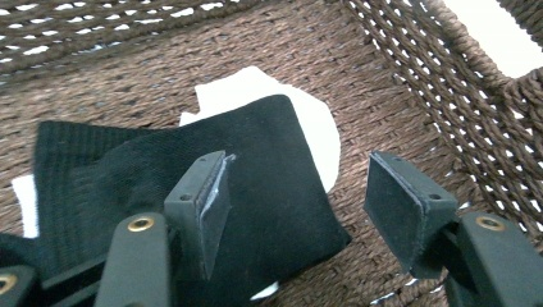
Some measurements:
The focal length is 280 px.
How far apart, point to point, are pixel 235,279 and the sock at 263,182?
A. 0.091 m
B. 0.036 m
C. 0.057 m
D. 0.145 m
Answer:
C
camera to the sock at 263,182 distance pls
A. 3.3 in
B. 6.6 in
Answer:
B
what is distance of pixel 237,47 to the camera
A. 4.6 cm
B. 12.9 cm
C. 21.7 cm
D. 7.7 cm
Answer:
C
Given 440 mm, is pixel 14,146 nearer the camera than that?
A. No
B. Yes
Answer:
B
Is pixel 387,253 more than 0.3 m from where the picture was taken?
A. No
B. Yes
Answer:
A
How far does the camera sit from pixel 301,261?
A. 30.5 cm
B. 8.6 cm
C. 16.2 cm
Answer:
C
